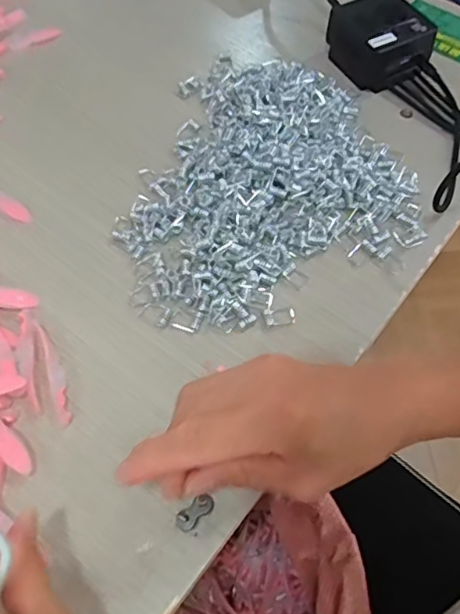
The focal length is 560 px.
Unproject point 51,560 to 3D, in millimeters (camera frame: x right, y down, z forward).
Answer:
(-103, 146, 335)

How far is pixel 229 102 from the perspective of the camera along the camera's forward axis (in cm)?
49.3

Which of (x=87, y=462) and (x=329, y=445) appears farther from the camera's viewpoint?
(x=87, y=462)

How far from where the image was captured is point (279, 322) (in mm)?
400

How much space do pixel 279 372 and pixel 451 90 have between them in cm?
35.3

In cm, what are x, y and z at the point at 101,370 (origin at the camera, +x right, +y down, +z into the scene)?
(-8.8, 4.3, 39.2)

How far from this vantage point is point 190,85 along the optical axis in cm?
51.7

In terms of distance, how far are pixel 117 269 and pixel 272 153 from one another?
155 millimetres

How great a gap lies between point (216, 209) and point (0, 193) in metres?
0.181

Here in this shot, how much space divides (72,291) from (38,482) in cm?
13.6

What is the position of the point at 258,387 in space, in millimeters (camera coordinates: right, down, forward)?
(14, 38, 267)

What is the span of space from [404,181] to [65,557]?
1.180 feet

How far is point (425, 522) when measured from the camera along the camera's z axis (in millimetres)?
552

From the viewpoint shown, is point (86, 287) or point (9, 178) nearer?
point (86, 287)

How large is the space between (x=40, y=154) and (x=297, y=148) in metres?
0.221

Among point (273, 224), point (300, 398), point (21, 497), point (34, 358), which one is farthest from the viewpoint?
point (273, 224)

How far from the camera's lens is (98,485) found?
35.7cm

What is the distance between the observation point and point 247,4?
1.899 ft

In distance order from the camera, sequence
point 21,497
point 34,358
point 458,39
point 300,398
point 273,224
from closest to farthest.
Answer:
point 300,398, point 21,497, point 34,358, point 273,224, point 458,39

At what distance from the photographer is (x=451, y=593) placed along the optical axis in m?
0.565

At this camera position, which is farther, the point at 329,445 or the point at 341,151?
the point at 341,151

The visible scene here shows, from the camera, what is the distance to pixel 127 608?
325mm

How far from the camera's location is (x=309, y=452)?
267mm
